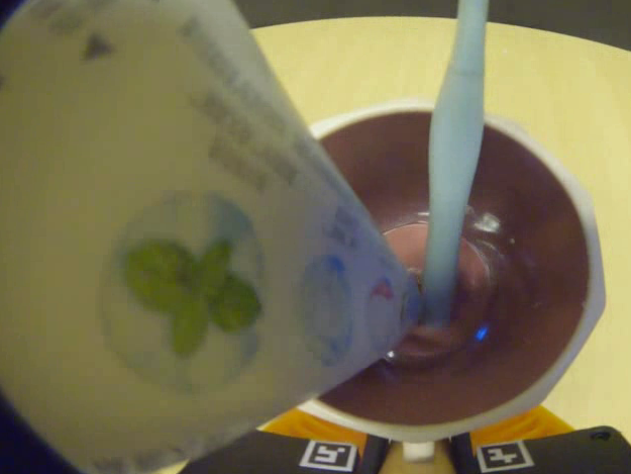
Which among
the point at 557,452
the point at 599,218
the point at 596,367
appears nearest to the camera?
the point at 557,452

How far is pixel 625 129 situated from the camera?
0.179 metres

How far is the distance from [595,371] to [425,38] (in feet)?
1.333

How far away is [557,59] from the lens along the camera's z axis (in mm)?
228

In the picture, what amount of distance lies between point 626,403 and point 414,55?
1.378 ft

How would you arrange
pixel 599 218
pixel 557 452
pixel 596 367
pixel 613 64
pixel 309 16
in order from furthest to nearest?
pixel 309 16 → pixel 613 64 → pixel 599 218 → pixel 596 367 → pixel 557 452

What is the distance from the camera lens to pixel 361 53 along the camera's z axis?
30.5cm

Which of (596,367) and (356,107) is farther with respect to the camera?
(356,107)

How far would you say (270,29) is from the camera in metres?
0.387

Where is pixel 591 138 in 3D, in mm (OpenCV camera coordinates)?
(231, -99, 191)

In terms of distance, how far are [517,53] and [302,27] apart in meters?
0.287

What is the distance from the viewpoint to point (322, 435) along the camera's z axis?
0.260 ft

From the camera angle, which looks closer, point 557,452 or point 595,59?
point 557,452

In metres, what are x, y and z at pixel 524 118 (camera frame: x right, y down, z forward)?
(0.175, -0.120, 0.220)

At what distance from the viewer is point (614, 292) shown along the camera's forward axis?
0.151m

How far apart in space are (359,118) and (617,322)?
228 millimetres

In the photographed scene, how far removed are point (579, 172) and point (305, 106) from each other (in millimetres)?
260

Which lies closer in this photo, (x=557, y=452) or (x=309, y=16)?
(x=557, y=452)

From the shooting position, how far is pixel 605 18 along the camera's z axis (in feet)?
0.592

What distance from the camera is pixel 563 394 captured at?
14.5 cm

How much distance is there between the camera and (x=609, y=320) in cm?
14.7

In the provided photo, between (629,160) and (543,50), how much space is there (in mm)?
185

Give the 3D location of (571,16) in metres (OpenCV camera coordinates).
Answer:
(0.281, -0.318, 0.210)
